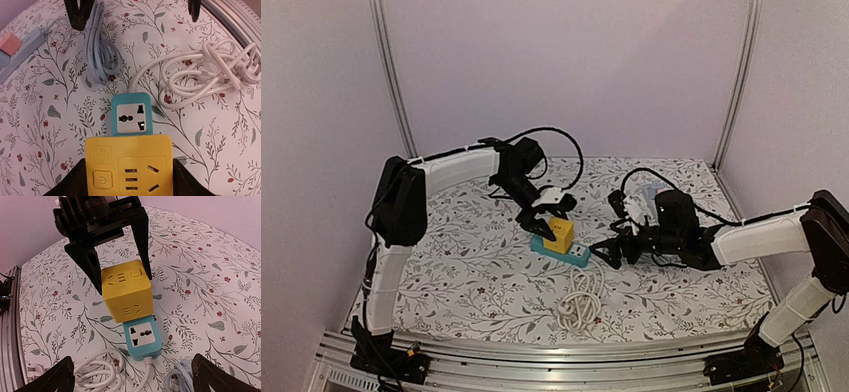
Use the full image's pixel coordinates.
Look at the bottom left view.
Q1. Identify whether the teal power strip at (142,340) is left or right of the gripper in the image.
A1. Right!

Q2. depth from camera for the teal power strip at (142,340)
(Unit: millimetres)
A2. Close to 191mm.

